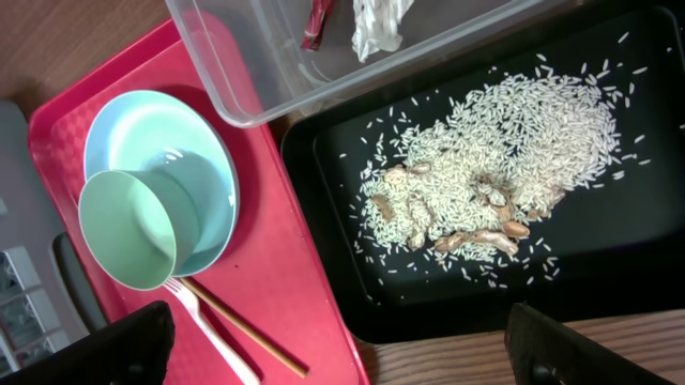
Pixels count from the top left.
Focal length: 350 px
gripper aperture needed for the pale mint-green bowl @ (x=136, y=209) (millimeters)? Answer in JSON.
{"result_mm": 115}

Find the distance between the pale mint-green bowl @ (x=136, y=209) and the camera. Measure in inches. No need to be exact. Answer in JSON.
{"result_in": 14}

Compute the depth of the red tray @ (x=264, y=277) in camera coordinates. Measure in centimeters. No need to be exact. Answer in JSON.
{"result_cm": 34}

